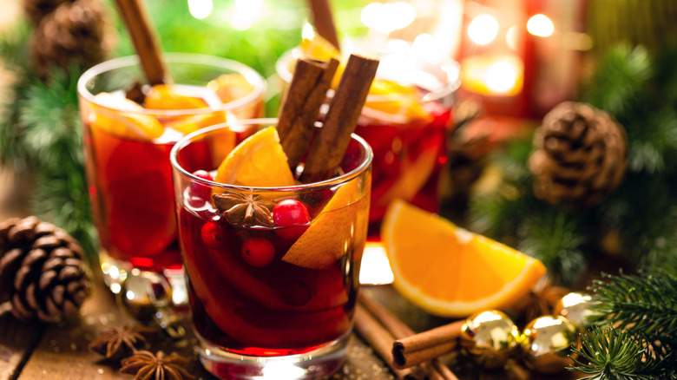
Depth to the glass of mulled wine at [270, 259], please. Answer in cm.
~38.3 cm
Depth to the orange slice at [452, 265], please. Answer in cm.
~45.9 cm
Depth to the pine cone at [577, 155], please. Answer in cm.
~49.0 cm
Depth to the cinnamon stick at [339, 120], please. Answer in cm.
~40.9 cm
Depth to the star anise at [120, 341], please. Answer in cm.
~42.2 cm
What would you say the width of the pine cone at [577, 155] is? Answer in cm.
~4.4 cm
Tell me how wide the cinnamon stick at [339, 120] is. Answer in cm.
~1.1 cm
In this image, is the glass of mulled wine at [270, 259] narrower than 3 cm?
No
